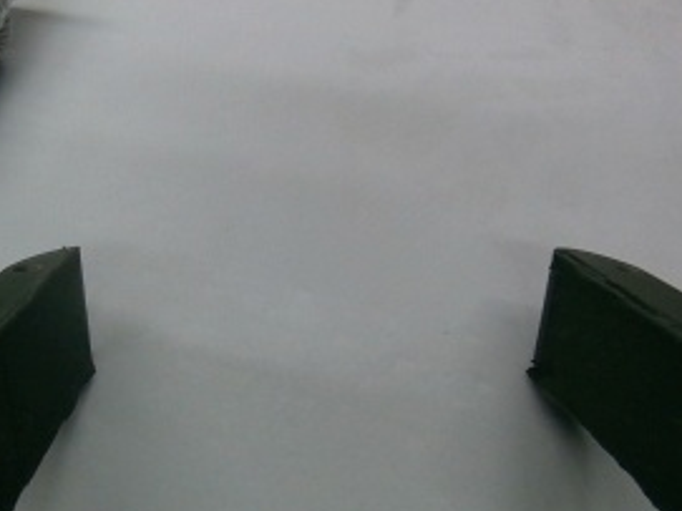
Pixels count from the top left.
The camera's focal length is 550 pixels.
what is distance of pixel (8,441) to the camera
Tell me briefly.
I'd say 6.3 cm.
How far off is pixel (54,280) from whoever took this picture? Tell me briefly.
Somewhere near 7.6 cm.
Distance of pixel (557,356) from the lens? Tell me briefly.
Depth: 9.0 cm.
Would you say pixel (71,159) or pixel (658,51) is farther from the camera? Tell me briefly.
Probably pixel (658,51).
How far are pixel (64,278) and pixel (8,441) from each other? Tell me briefly.
Around 2.6 cm.
For this image, determine the depth of pixel (474,451). Tell me briefly.
Estimated at 10.4 cm.
What's the depth of pixel (64,278) in this frame? Tell me briefly.
Somewhere near 7.9 cm.
